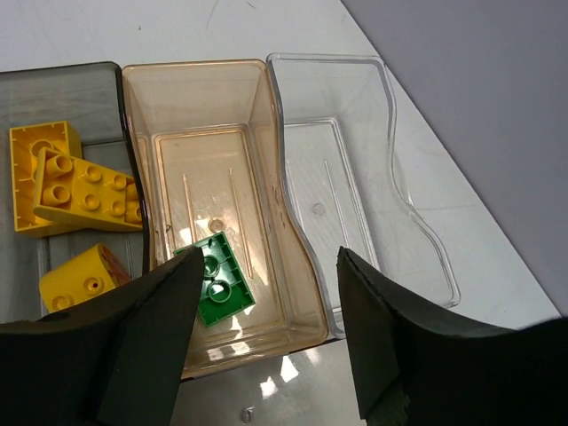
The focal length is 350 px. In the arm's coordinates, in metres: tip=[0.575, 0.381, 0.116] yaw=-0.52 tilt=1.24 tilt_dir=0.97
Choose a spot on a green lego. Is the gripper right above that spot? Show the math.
Green lego: pixel (217, 282)
Where the gripper would land: (249, 280)
Error right in the picture ≈ -0.018 m
Error up in the picture ≈ -0.002 m
Picture right, in the arm's axes = (cos(yaw), sin(yaw)) = (cos(-0.52), sin(-0.52)) = (0.868, -0.497)
Picture up, in the arm's axes = (-sin(yaw), cos(yaw)) = (0.497, 0.868)
Move = error right × picture right + error up × picture up = -0.018 × (0.868, -0.497) + (-0.002) × (0.497, 0.868) = (-0.017, 0.007) m
New position = tip + move = (0.575, 0.381) + (-0.017, 0.007) = (0.558, 0.388) m
Distance to move = √((-0.017)² + 0.007²) = 0.018 m
Lined up (within 0.02 m)? 0.018 < 0.02, so yes
